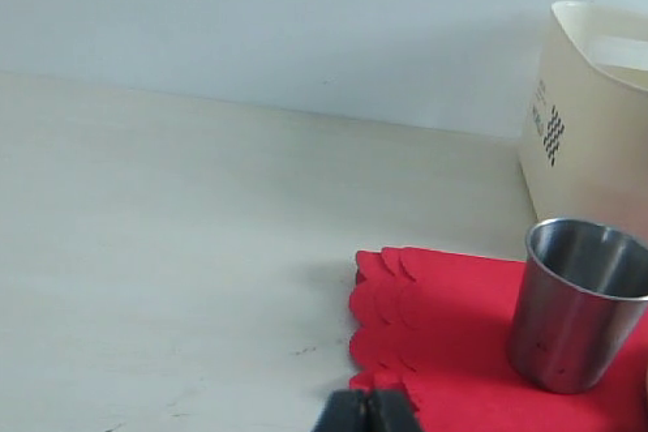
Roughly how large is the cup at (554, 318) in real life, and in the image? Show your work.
True size ≈ 9.7 cm
Edges: (516, 369), (619, 232)
Apparent size = √((619 − 516)² + (369 − 232)²) = 171 px
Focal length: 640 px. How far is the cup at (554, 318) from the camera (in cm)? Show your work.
Distance from the camera = focal length × true size ÷ apparent size = 640 × 9.7 ÷ 171 = 36.3 cm
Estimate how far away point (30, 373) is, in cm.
33.4
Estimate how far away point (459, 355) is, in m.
0.37
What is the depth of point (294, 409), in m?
0.34
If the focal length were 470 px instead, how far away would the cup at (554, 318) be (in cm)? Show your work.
Distance from the camera = focal length × true size ÷ apparent size = 470 × 9.7 ÷ 171 = 26.7 cm
